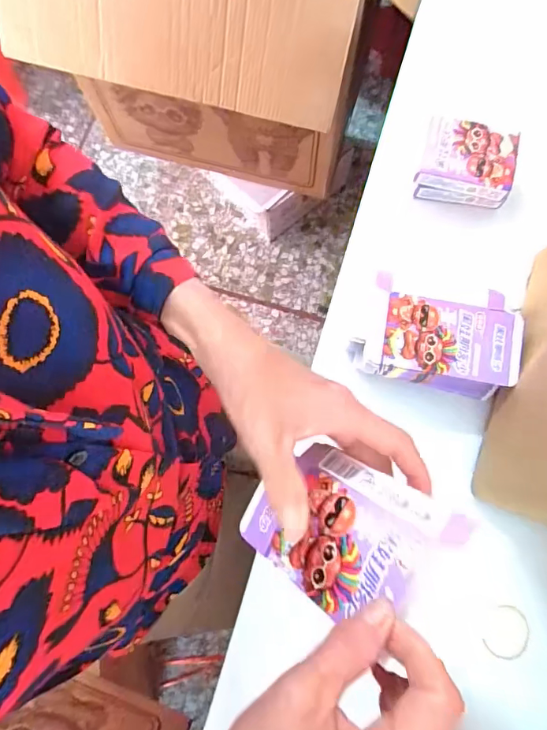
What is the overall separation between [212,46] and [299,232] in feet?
1.80

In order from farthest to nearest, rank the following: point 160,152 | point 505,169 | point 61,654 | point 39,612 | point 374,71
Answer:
point 374,71
point 160,152
point 505,169
point 61,654
point 39,612

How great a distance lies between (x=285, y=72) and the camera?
0.61m

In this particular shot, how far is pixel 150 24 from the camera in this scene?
0.62 metres

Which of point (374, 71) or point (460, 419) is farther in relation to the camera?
point (374, 71)

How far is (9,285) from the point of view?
0.634 feet

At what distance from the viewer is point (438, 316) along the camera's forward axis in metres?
0.38

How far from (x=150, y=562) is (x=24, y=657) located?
0.11 metres

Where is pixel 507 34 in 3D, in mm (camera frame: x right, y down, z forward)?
(285, -403, 538)

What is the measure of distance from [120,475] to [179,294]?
12.1 centimetres

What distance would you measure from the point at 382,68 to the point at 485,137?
101.0 centimetres

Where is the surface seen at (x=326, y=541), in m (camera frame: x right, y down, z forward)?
(0.030, 0.100, 0.250)

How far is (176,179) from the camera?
1139 millimetres

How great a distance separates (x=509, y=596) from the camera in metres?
0.39

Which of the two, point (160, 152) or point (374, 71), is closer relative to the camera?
point (160, 152)

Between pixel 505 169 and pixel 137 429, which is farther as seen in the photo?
pixel 505 169

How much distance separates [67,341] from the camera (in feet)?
0.73

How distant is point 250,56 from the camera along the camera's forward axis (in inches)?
24.24

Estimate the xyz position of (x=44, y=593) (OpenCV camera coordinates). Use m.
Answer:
(-0.115, 0.114, 0.222)

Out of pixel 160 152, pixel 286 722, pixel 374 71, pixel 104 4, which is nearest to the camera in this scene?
pixel 286 722

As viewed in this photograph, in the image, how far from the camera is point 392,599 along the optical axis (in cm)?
21.5

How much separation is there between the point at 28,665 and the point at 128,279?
8.41 inches

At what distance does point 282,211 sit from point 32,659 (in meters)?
1.02
